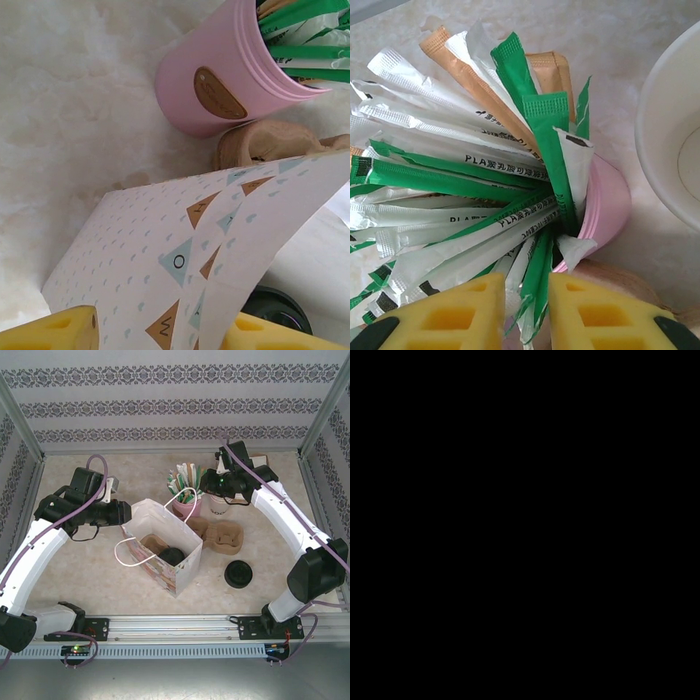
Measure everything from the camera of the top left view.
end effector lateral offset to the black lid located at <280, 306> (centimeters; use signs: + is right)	9
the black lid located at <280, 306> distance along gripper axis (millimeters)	125
